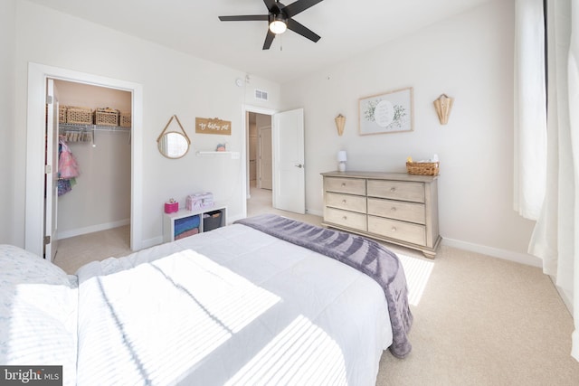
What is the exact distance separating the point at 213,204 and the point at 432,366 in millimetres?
3109

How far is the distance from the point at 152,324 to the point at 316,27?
3262 millimetres

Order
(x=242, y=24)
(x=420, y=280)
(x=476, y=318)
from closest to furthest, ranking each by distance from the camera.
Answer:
1. (x=476, y=318)
2. (x=420, y=280)
3. (x=242, y=24)

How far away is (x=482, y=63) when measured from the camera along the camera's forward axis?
2.44m

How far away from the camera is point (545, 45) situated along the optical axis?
185cm

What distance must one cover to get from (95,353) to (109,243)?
120 inches

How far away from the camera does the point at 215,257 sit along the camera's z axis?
52.8 inches

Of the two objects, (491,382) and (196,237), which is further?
(196,237)

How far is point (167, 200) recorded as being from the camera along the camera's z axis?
3.19m

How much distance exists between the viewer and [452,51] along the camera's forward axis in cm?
262

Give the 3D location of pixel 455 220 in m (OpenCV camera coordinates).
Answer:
(2.07, 0.34, 2.74)

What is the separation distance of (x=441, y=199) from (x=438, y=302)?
1.53m

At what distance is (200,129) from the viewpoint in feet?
11.3

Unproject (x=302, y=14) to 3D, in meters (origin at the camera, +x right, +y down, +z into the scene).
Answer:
(0.15, -1.99, 2.45)

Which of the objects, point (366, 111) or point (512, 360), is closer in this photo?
point (512, 360)

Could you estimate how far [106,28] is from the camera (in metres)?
2.62

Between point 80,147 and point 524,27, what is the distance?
216 inches

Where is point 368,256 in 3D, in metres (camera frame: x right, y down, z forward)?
(0.48, 0.38, 1.32)

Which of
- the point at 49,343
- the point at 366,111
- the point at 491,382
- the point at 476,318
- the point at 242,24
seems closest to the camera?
the point at 49,343

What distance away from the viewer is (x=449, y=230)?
9.18 ft

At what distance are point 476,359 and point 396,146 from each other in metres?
2.51

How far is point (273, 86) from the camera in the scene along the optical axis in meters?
4.50
